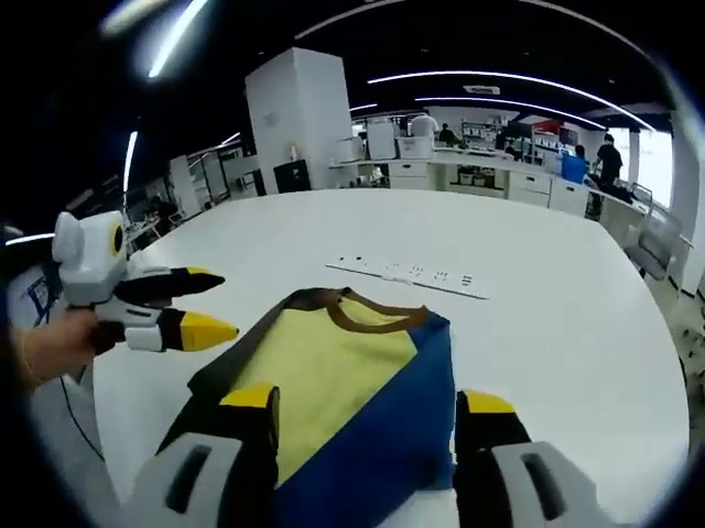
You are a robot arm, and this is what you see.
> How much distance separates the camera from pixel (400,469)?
roughly 13.3 cm
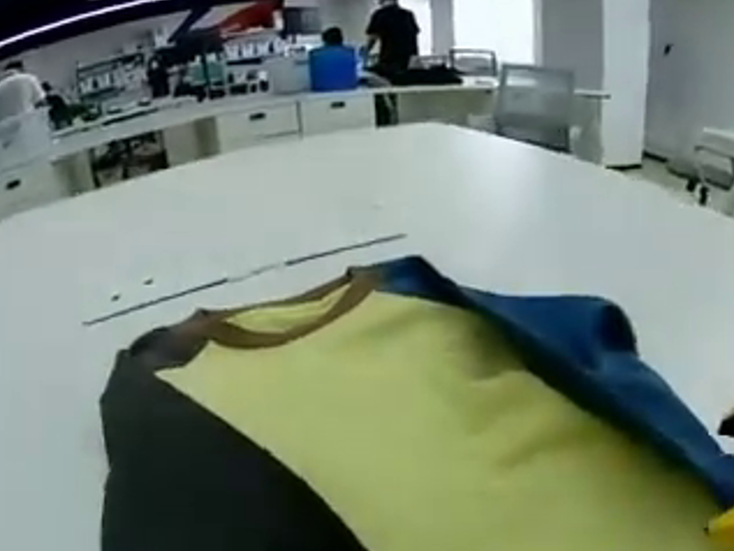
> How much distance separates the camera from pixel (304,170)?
roughly 72.3 cm
